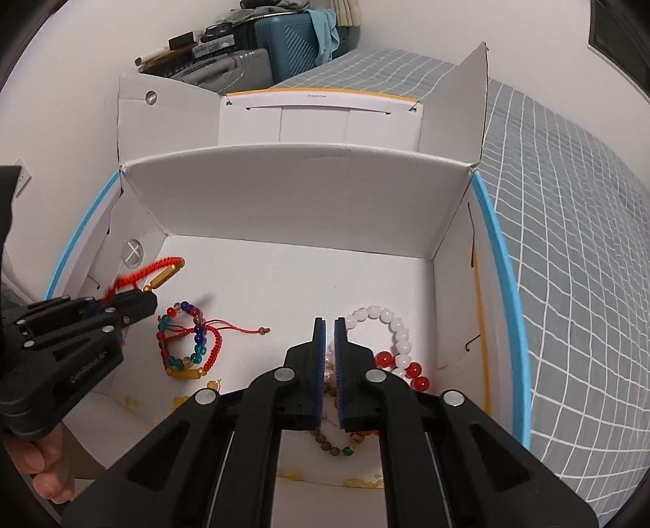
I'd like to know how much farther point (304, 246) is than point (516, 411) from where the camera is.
It's 18.5cm farther away.
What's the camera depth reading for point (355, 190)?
Depth: 18.6cm.
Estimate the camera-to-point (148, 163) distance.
I'd estimate 17.3cm.
